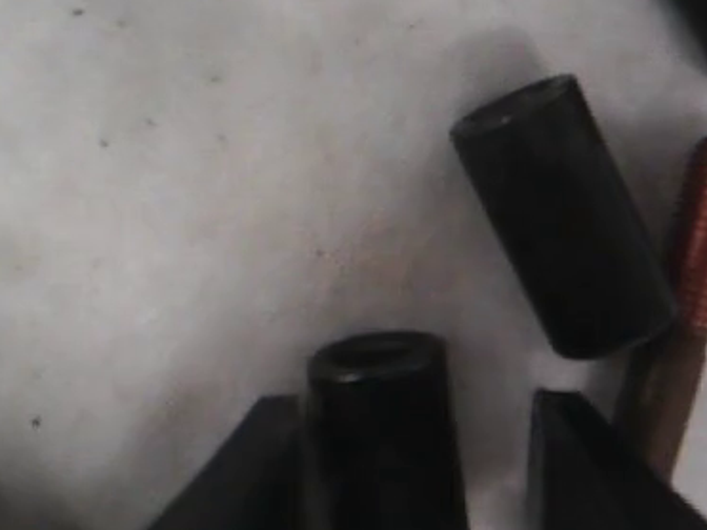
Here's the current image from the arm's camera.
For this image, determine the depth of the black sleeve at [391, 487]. 4.7 inches
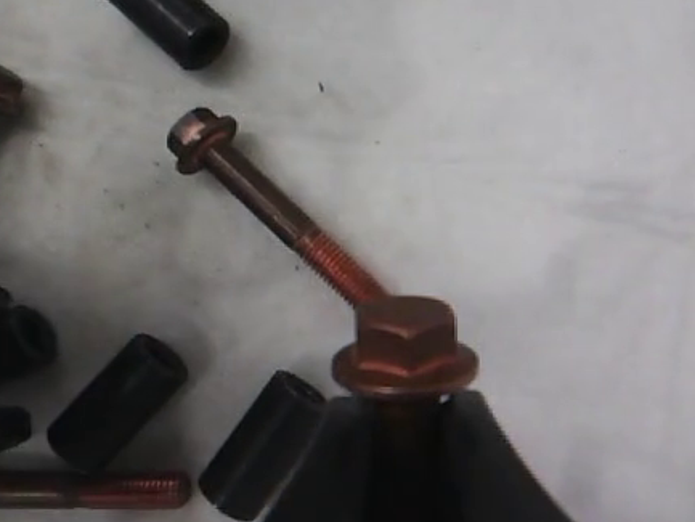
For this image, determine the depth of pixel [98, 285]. 8.7 inches
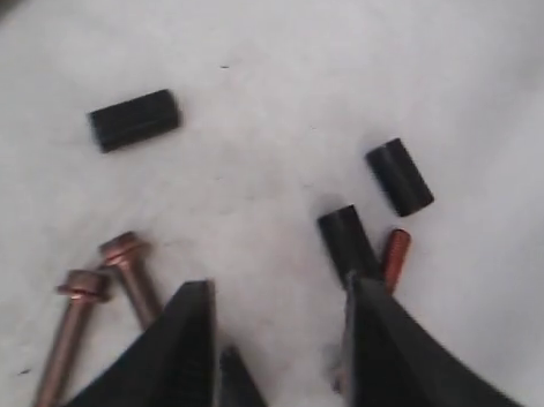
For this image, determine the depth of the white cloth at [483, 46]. 10.8 inches
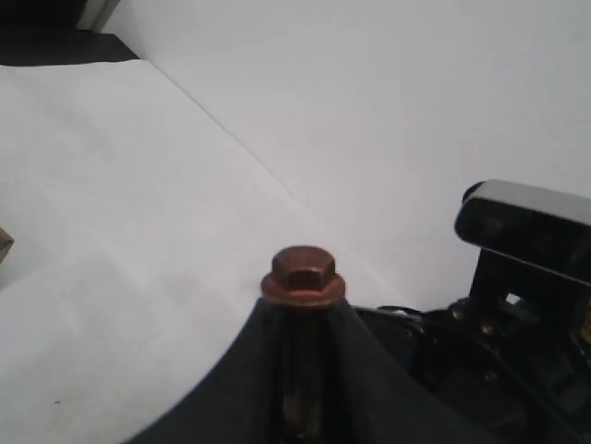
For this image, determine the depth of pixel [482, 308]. 8.1 inches
